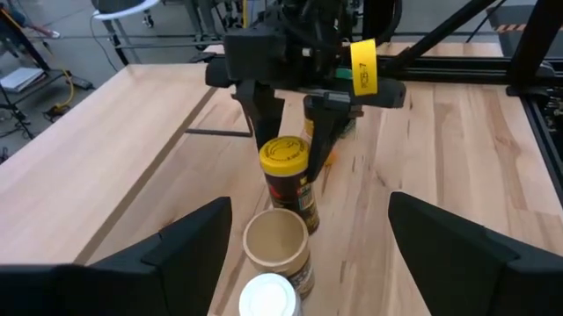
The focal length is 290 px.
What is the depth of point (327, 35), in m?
0.231
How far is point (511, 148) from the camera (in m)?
0.429
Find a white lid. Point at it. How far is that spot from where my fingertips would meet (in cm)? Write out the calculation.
Where the fingertips would meet: pixel (310, 210), depth ≈ 11.0 cm
White lid: pixel (268, 298), depth ≈ 21.9 cm
Ahead = object depth − fingertip depth = 21.9 − 11.0 = 10.9 cm
Right of the fingertips ≈ -2.2 cm
Down from the fingertips ≈ 8.7 cm
Straight-line distance = √(ahead² + right² + down²) = √(10.9² + (-2.2)² + 8.7²) = 14.1 cm
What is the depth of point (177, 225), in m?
0.079
